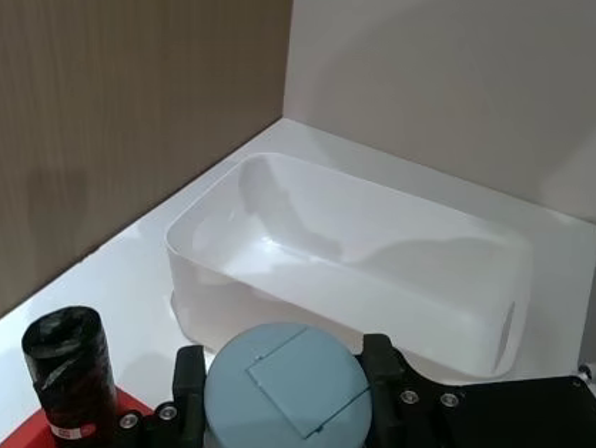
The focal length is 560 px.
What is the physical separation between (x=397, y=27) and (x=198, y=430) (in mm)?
707

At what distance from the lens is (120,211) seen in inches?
25.82

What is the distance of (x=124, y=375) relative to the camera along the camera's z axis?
51.7cm

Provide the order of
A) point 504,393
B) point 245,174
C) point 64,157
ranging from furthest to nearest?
point 245,174, point 64,157, point 504,393

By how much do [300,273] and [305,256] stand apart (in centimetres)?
2.8

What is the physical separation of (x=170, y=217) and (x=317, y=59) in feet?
1.119

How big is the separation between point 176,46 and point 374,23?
0.301 metres

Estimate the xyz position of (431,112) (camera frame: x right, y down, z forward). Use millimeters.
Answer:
(190, -161, 807)

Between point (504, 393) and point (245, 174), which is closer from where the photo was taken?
point (504, 393)

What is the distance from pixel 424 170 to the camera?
84.9 centimetres

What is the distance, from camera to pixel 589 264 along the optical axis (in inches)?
28.08

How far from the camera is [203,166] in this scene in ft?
2.554

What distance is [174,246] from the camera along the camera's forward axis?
0.519 m

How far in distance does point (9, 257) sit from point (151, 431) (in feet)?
1.445

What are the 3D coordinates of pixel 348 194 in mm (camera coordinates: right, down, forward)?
(53, -32, 604)

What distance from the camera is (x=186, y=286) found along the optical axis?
0.495 metres

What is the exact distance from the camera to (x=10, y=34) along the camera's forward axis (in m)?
0.434

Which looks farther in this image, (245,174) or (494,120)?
(494,120)

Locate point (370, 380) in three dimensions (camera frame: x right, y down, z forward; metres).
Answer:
(0.021, 0.047, 0.176)

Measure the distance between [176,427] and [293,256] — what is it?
49.8 cm

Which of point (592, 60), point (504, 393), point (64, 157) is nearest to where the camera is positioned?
point (504, 393)

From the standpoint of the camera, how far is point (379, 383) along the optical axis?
172mm

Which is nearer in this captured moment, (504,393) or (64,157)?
(504,393)
